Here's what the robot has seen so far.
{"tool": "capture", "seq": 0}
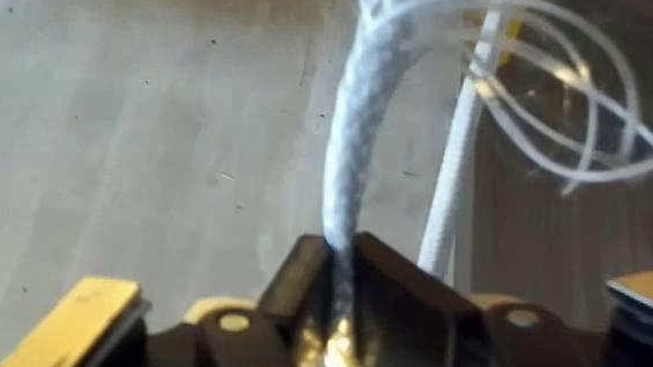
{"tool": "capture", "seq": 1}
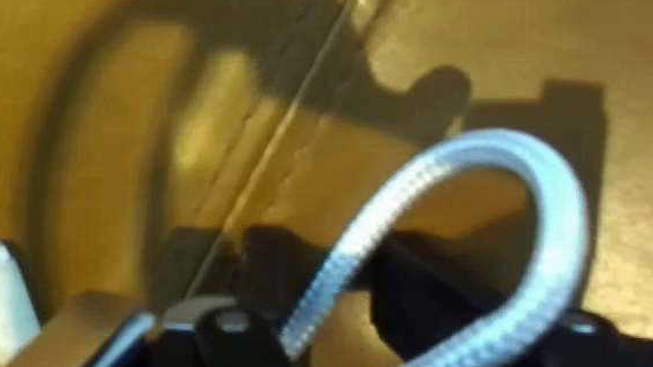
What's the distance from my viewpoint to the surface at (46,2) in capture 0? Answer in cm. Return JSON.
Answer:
{"answer_cm": 91.9}
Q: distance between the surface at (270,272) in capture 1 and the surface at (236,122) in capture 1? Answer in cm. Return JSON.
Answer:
{"answer_cm": 3.1}
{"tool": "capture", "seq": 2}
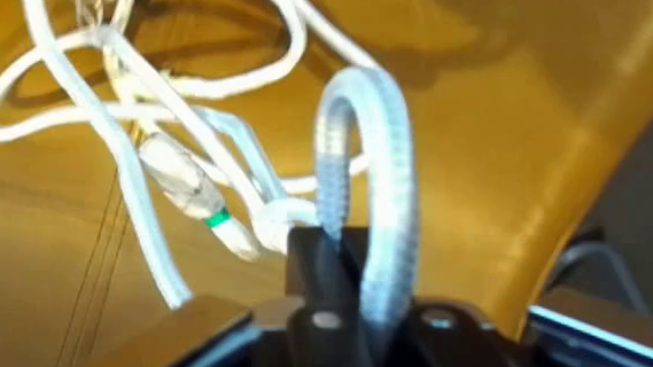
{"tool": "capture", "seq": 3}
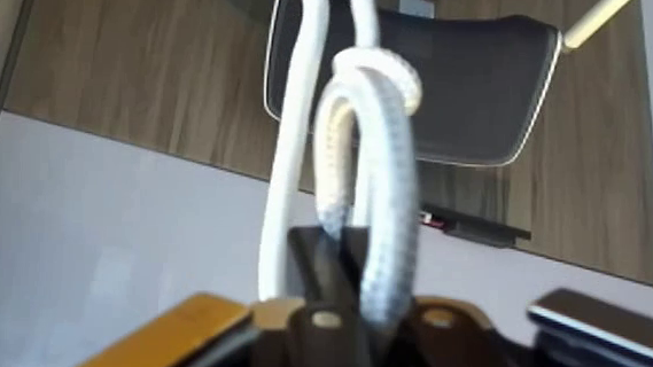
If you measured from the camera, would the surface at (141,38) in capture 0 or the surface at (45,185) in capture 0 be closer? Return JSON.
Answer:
{"answer": "surface at (45,185) in capture 0"}
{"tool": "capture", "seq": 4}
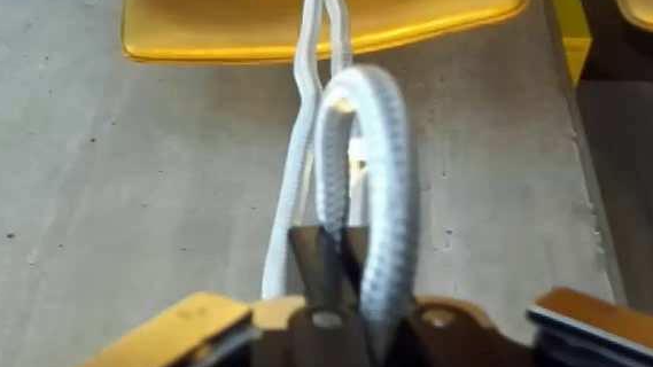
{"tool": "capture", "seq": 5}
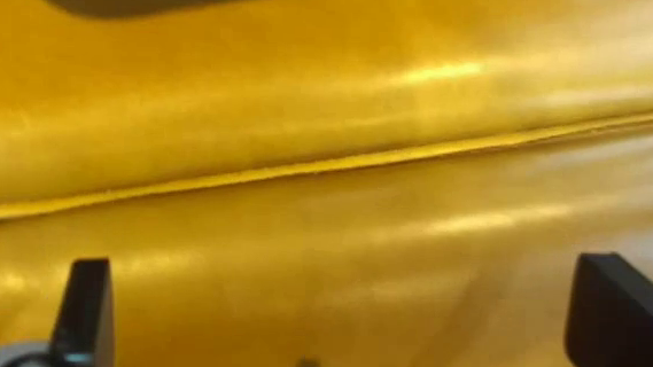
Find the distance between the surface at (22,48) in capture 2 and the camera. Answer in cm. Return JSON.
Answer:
{"answer_cm": 36.6}
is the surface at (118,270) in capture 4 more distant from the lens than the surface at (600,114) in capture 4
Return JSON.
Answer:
{"answer": false}
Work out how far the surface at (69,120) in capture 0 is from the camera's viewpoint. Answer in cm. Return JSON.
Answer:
{"answer_cm": 82.0}
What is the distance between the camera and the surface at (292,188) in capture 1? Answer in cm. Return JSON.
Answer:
{"answer_cm": 16.5}
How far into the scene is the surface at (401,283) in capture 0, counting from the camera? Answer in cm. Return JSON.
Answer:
{"answer_cm": 14.6}
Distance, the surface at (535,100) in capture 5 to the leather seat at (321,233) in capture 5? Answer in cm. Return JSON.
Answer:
{"answer_cm": 10.6}
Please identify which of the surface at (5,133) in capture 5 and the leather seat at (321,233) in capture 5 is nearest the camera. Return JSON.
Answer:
{"answer": "surface at (5,133) in capture 5"}
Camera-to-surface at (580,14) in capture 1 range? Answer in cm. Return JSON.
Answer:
{"answer_cm": 16.2}
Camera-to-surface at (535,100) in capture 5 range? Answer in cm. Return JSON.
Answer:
{"answer_cm": 34.8}
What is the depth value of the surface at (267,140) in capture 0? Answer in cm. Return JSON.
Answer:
{"answer_cm": 82.2}
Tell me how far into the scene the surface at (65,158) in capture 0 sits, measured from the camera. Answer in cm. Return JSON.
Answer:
{"answer_cm": 79.0}
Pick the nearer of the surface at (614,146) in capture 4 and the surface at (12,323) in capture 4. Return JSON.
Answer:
{"answer": "surface at (12,323) in capture 4"}
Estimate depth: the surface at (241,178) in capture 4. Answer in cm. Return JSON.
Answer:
{"answer_cm": 85.7}
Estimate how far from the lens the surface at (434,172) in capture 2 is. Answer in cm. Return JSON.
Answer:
{"answer_cm": 39.4}
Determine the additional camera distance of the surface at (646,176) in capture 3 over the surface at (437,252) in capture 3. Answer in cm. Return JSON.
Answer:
{"answer_cm": 28.3}
